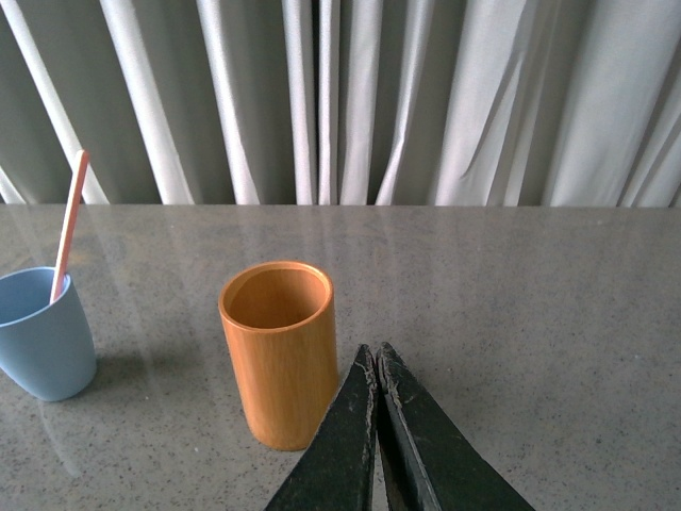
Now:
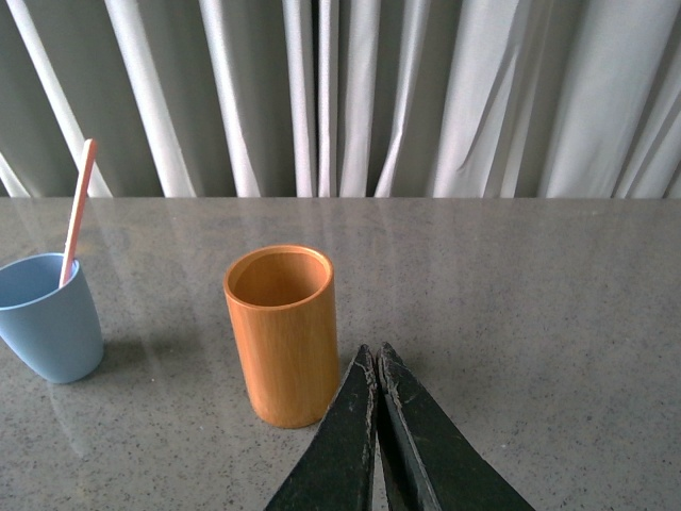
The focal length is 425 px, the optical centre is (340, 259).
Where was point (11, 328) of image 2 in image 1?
[1, 345]
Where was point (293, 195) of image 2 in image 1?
[292, 202]
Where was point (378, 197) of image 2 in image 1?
[379, 205]
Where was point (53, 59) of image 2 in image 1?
[49, 64]
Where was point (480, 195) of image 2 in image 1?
[483, 203]
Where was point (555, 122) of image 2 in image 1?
[560, 130]
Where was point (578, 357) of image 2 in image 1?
[585, 375]
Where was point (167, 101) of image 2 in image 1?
[165, 108]
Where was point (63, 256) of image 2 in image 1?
[54, 270]
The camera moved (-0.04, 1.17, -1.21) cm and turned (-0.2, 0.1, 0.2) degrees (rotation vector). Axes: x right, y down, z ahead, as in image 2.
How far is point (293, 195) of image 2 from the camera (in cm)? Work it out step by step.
Match in image 1: (292, 202)
Lens distortion: small
With the camera's turn undone = (292, 202) rotated by (0.2, -0.1, -0.2) degrees = (291, 201)
Shift in y = 201 − 195 = 6 px, too small to triangulate
Depth ≈ 74.0 cm
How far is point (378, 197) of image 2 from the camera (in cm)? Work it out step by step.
Match in image 1: (379, 205)
Lens distortion: small
With the camera's turn undone = (379, 205) rotated by (0.2, -0.1, -0.2) degrees = (378, 203)
Shift in y = 203 − 197 = 6 px, too small to triangulate
Depth ≈ 70.3 cm
